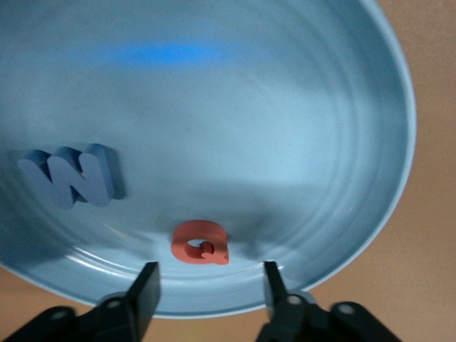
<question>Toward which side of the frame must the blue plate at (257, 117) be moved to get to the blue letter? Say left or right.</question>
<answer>Left</answer>
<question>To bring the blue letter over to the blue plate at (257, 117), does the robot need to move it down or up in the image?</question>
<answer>Up</answer>
